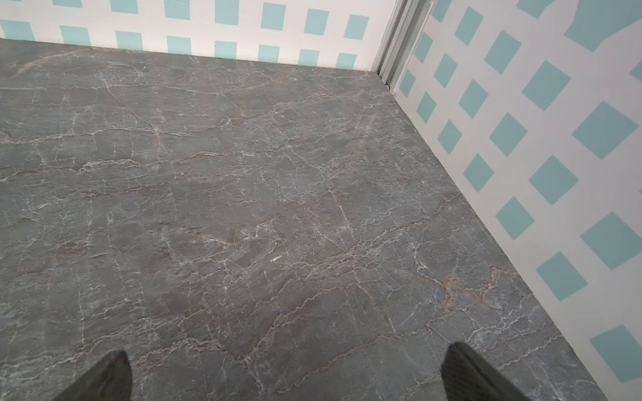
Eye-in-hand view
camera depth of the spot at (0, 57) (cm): 28.0
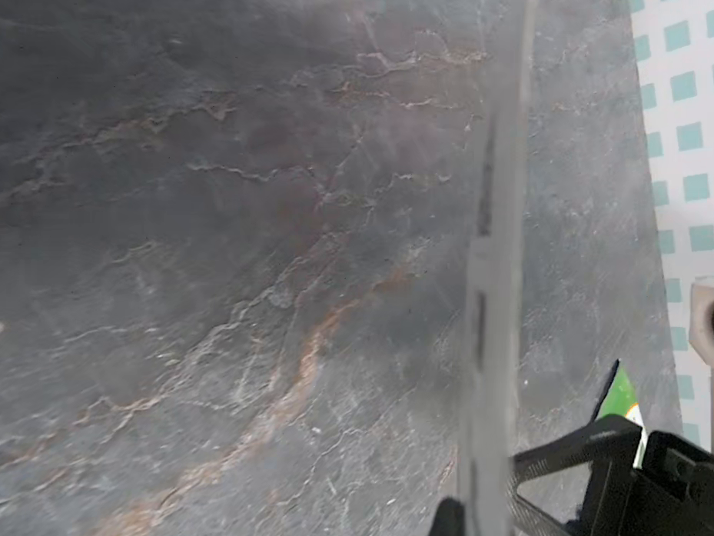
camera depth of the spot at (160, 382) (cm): 18.8
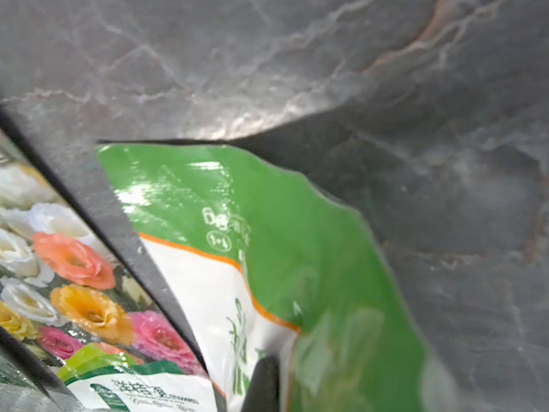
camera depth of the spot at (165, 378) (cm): 18.5
